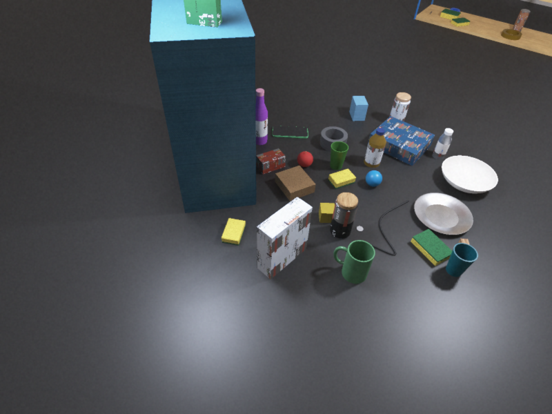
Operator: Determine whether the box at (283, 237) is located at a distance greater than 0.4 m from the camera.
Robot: yes
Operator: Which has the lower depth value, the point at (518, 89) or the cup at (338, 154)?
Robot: the cup at (338, 154)
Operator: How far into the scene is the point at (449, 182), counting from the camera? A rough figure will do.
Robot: 1.4 m
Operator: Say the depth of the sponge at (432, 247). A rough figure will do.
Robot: 1.2 m
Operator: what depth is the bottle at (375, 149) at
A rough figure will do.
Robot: 1.4 m
